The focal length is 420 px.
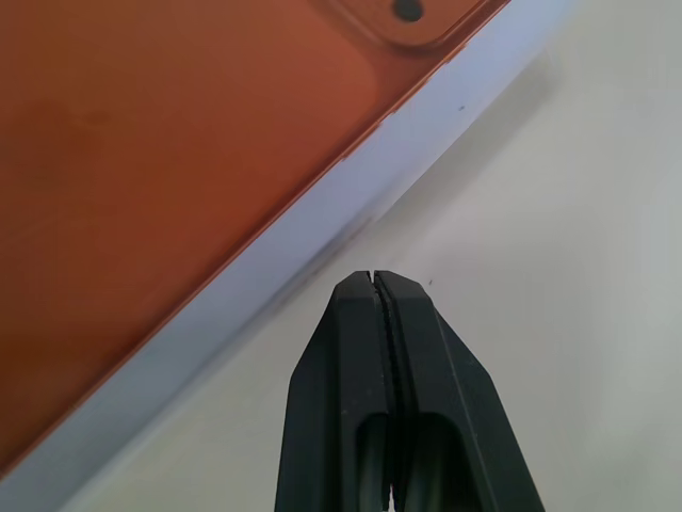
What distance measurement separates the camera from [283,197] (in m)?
0.092

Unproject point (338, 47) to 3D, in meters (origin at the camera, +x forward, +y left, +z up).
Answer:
(0.099, -0.001, 0.049)

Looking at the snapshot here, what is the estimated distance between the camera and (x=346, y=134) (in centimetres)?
9.8

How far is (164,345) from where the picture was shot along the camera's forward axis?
0.251 ft

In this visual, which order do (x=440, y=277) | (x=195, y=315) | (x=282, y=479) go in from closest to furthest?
(x=282, y=479)
(x=195, y=315)
(x=440, y=277)

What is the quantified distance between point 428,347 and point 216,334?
0.130 ft

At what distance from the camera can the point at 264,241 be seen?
0.270ft

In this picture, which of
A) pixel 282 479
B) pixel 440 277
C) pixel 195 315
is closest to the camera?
pixel 282 479

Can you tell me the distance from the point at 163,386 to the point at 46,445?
0.068 ft

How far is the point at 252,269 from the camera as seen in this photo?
0.269ft

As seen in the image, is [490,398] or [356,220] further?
[356,220]

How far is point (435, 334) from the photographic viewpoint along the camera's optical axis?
0.070m

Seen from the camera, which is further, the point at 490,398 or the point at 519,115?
the point at 519,115

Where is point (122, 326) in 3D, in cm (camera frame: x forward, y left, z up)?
(8.1, 4.2, -1.4)

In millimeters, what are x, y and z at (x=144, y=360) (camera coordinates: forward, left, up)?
(76, 35, -19)

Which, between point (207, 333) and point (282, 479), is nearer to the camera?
point (282, 479)

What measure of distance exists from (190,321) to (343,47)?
71mm

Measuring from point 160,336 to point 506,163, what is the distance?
0.369ft

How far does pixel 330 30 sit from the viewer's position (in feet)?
0.324

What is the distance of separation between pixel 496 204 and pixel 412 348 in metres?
0.082

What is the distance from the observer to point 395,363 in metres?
0.067

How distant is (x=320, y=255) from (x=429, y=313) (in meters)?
0.026

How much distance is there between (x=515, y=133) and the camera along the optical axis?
0.134 metres
